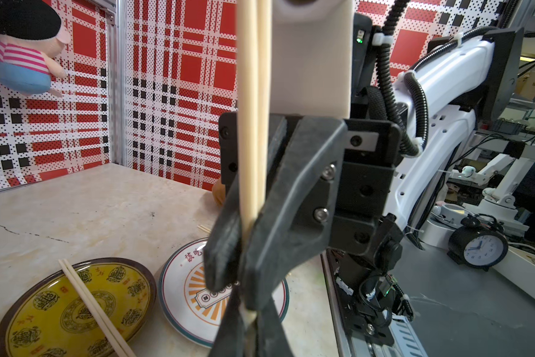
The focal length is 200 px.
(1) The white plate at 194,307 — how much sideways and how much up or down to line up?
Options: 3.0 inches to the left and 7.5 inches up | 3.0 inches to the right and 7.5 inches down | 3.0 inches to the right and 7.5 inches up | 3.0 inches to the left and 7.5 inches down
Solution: 3.0 inches to the left and 7.5 inches down
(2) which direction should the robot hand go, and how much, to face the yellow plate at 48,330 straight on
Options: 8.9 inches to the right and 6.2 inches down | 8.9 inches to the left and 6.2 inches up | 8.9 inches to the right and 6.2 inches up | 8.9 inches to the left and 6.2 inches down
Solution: 8.9 inches to the left and 6.2 inches down
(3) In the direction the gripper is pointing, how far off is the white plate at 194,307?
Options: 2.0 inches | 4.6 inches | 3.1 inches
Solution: 4.6 inches
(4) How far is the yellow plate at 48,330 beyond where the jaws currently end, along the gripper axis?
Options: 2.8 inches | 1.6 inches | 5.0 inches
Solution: 2.8 inches
